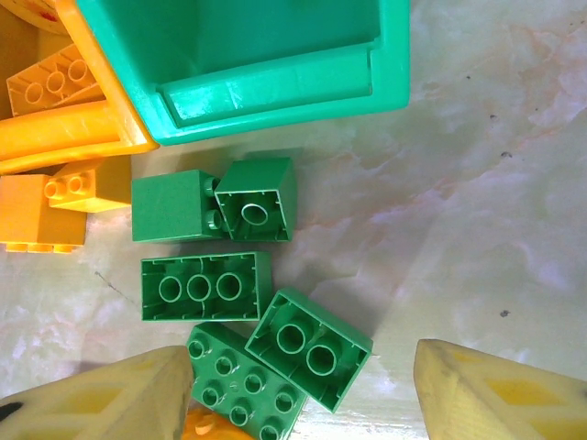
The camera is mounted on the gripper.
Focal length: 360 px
<question>What's the range from the camera to the tabletop at (x=477, y=211)?</question>
<answer>About 6.5 in.</answer>
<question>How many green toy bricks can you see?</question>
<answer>Five green bricks</answer>
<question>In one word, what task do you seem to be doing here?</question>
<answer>Sorting</answer>
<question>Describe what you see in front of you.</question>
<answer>Green and orange toy bricks lie on a pale, marble-patterned surface between and beyond your gripper fingers. At the top are a green bin, which looks empty in the part you can see, and an orange bin with an orange brick inside.</answer>
